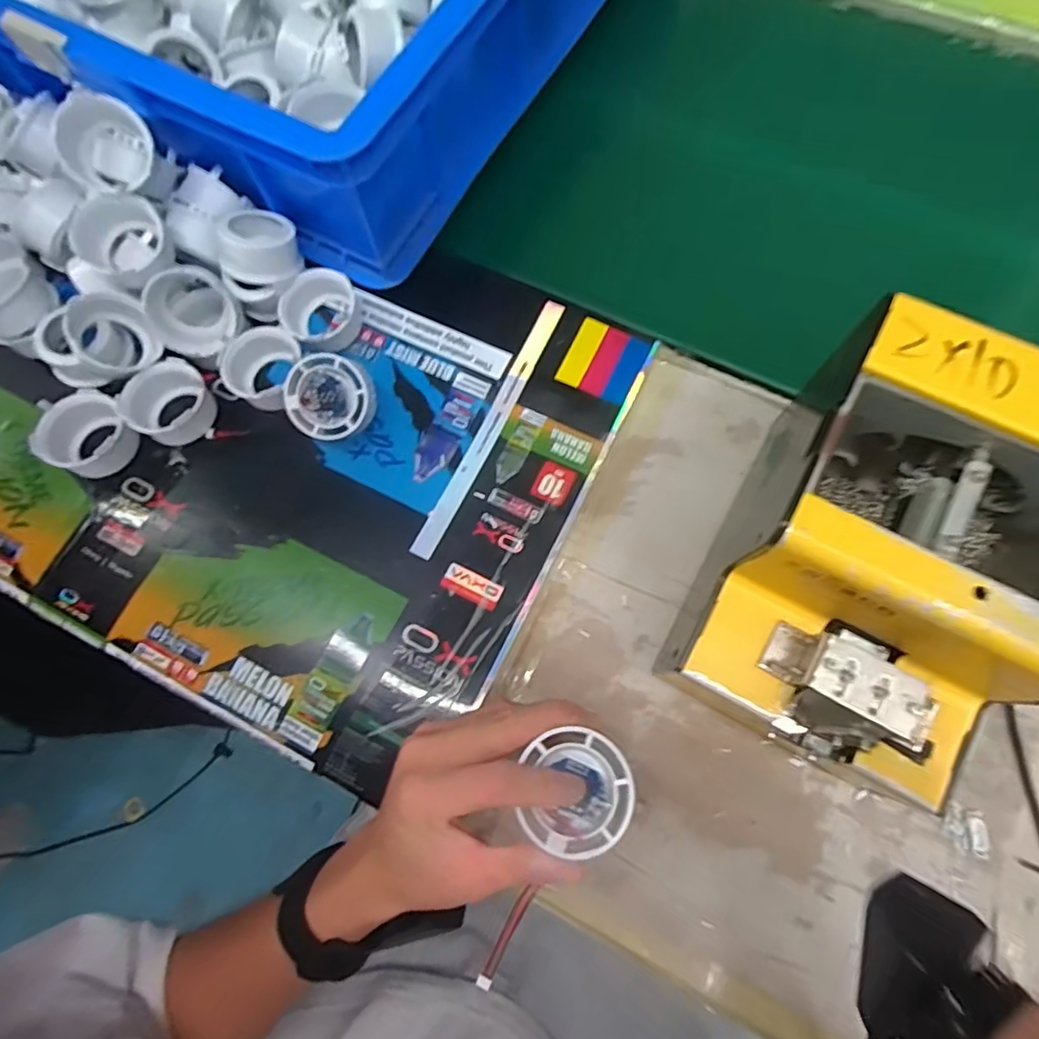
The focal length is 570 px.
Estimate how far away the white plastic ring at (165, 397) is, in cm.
39.1
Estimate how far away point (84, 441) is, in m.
0.37
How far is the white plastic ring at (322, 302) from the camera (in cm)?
40.8
